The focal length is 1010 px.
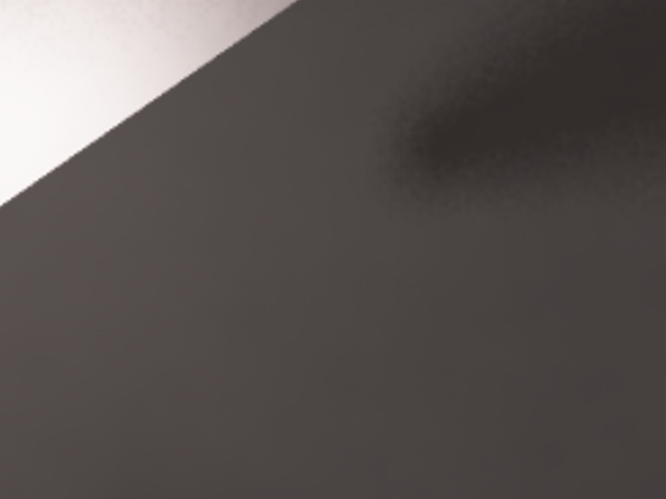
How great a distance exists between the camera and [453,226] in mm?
318

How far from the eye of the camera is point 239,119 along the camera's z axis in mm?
304

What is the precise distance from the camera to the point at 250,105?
303mm

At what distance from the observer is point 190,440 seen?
33.0 centimetres

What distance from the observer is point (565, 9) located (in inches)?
11.93

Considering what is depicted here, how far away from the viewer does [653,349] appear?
334mm

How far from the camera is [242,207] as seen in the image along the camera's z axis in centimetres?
31.1

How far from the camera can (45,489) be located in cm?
33.1
